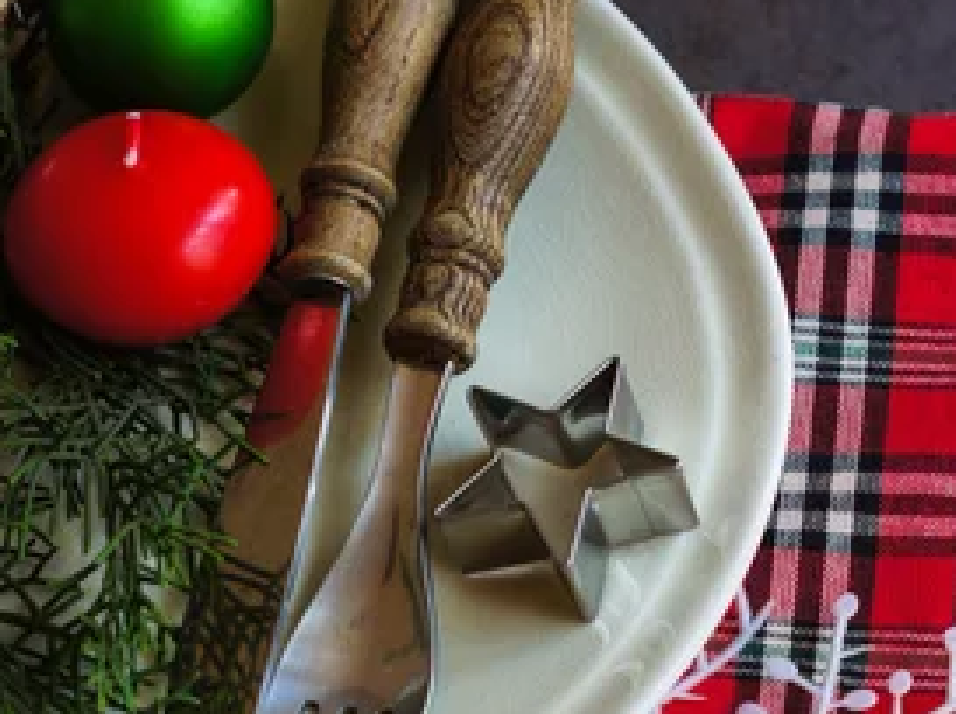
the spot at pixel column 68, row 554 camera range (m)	0.702
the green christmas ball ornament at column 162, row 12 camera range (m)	0.704
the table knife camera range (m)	0.703
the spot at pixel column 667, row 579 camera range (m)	0.692
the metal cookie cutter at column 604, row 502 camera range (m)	0.686
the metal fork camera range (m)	0.694
